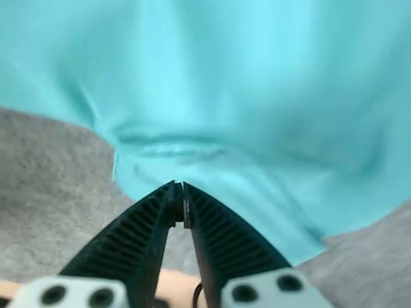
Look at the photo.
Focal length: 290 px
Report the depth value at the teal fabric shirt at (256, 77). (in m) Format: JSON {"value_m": 0.120}
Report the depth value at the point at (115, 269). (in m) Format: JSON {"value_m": 0.083}
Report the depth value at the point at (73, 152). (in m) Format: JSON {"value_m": 0.144}
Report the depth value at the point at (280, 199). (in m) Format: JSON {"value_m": 0.155}
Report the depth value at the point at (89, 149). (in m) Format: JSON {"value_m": 0.143}
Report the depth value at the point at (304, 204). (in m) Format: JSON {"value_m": 0.157}
